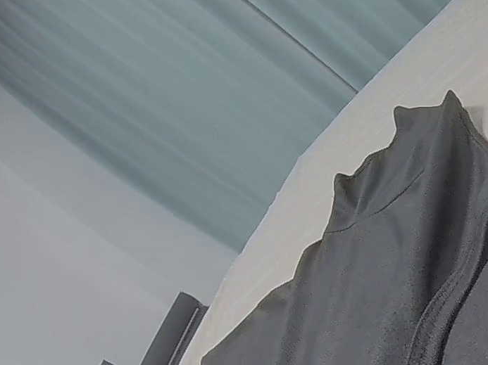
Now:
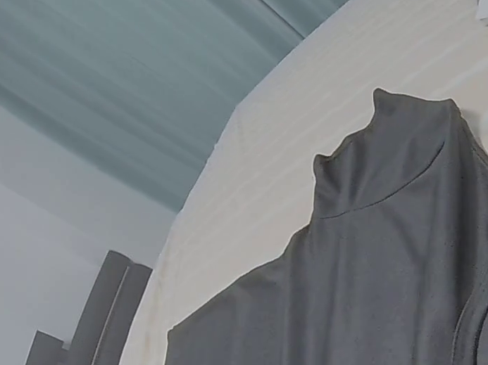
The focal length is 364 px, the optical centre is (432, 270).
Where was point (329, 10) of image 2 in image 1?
[380, 62]
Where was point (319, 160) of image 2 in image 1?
[339, 179]
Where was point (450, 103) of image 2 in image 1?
[451, 97]
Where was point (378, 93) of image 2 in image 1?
[398, 110]
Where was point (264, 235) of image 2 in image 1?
[291, 258]
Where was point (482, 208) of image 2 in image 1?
[472, 192]
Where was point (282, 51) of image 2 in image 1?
[341, 105]
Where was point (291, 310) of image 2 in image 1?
[289, 323]
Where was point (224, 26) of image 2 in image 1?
[286, 83]
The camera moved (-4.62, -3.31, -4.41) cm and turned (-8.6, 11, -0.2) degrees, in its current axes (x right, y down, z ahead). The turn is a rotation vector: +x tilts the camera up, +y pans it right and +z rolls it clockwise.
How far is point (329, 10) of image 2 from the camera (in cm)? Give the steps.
Match in image 1: (380, 62)
Lens distortion: too large to triangulate
Depth by eye ≈ 129.7 cm
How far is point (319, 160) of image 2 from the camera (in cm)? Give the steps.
Match in image 1: (339, 179)
Lens distortion: too large to triangulate
Depth by eye ≈ 38.2 cm
